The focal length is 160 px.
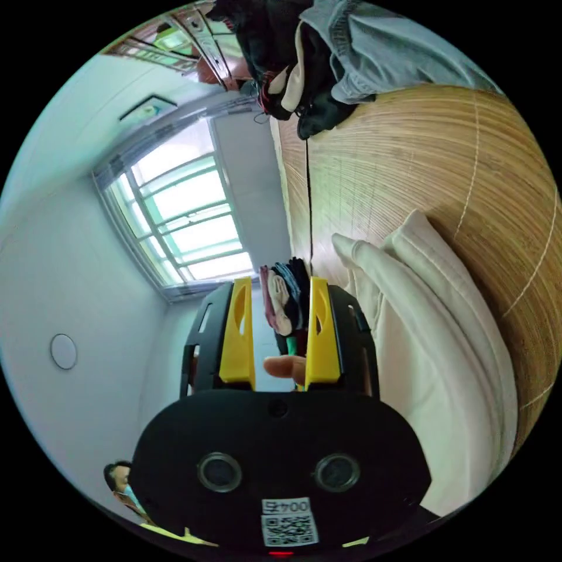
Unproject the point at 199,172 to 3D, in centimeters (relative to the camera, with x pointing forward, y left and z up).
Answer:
(163.1, 103.4, 141.5)

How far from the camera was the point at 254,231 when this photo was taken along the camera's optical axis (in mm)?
2191

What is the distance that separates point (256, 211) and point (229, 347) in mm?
2184

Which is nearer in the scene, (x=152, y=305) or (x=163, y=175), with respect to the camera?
(x=163, y=175)

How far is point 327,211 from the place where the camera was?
0.420 m

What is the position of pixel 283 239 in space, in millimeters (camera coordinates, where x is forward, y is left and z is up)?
(2292, -19, 651)

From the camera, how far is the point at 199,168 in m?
1.591

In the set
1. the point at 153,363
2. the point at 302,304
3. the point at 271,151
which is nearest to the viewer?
the point at 302,304

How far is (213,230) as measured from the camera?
2214 millimetres

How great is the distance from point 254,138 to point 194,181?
0.937 metres

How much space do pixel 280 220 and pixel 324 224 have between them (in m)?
1.739

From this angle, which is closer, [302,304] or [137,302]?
[302,304]

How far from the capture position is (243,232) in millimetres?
2198

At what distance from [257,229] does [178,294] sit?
2.001 metres

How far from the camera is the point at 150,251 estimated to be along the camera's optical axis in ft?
7.441

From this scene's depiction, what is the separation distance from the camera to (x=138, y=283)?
215.8 cm

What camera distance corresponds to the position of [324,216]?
454 mm

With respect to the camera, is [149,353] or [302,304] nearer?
[302,304]

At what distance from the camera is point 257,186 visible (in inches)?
69.73

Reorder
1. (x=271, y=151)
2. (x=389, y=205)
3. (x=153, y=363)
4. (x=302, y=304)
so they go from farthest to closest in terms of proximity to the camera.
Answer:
(x=153, y=363) → (x=271, y=151) → (x=302, y=304) → (x=389, y=205)

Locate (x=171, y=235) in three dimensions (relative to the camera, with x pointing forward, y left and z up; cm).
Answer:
(214.4, 171.2, 77.9)

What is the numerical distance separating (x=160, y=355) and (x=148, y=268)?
1.524 meters

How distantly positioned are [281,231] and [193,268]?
5.453 ft
